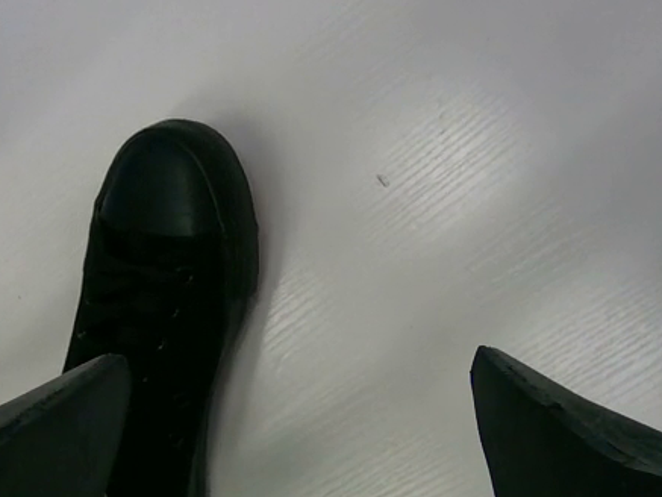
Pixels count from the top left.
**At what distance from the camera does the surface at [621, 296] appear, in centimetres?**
Its depth is about 28.7cm.

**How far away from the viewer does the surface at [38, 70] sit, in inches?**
The depth is 13.6in.

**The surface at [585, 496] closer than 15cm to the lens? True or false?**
True.

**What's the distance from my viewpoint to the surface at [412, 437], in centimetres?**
Somewhere near 30.2cm.

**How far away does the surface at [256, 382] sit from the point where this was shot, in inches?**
Roughly 12.5in from the viewpoint.

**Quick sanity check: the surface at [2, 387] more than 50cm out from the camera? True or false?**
False.

